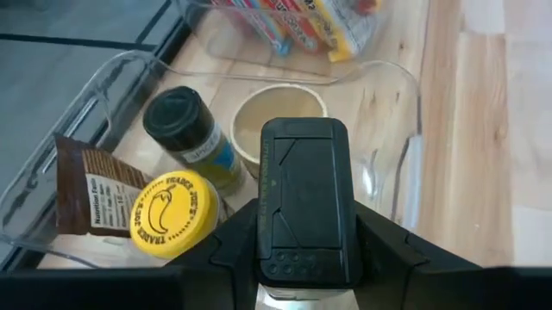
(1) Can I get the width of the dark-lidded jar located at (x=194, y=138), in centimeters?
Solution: 3.9 cm
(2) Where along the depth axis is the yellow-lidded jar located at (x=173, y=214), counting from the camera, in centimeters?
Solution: 14.8 cm
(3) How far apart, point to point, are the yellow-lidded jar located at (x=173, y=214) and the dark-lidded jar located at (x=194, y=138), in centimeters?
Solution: 6.7 cm
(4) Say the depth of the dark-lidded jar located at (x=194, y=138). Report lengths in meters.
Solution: 0.197 m
